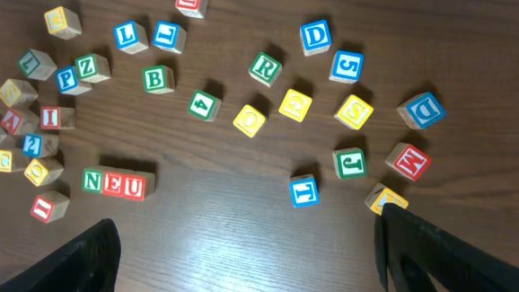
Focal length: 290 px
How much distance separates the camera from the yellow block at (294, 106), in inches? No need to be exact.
13

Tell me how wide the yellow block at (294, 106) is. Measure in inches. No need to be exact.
1

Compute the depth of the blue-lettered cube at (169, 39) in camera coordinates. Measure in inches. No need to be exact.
14

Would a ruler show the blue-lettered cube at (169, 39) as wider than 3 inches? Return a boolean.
false

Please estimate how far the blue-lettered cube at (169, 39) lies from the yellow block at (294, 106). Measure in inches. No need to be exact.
7

